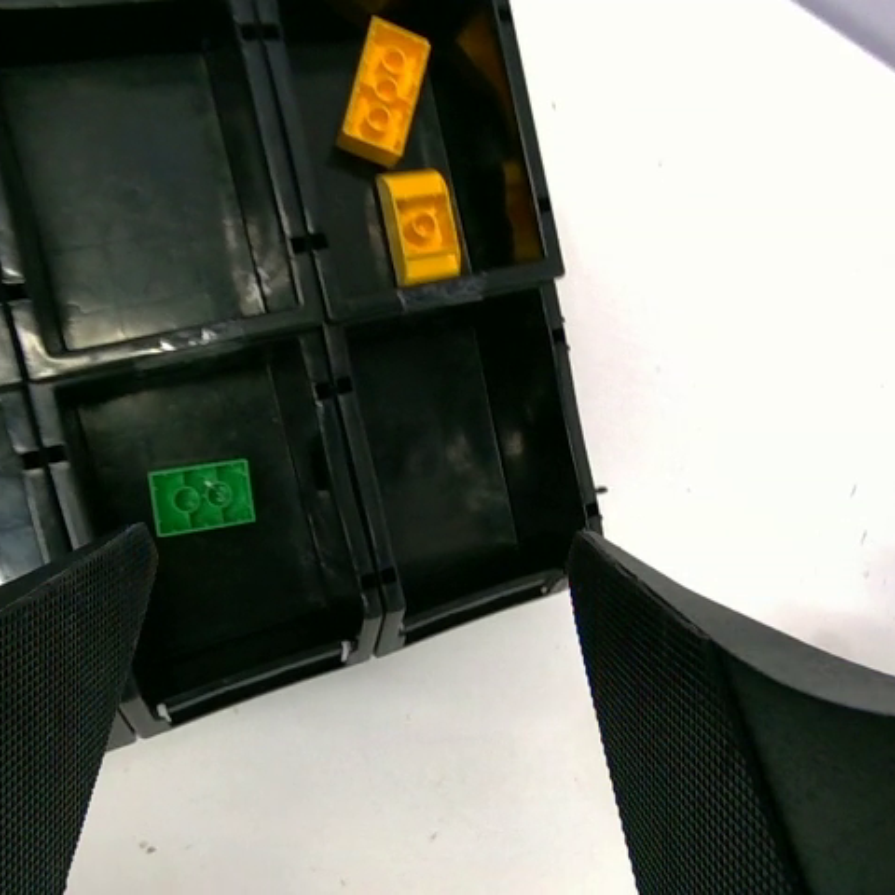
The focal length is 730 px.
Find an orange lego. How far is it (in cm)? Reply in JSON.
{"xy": [386, 84], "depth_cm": 38.0}
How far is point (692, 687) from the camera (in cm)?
8.9
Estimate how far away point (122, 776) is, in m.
0.375
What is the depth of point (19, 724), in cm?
9.7
